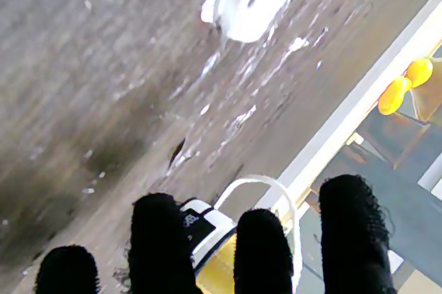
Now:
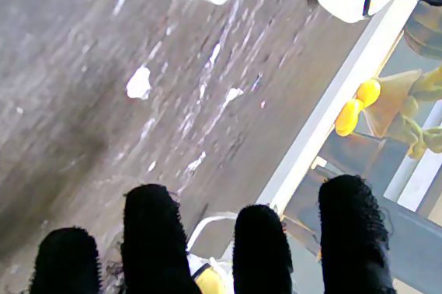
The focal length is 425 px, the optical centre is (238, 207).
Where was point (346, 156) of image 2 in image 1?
[384, 136]
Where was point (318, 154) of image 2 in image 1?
[356, 131]
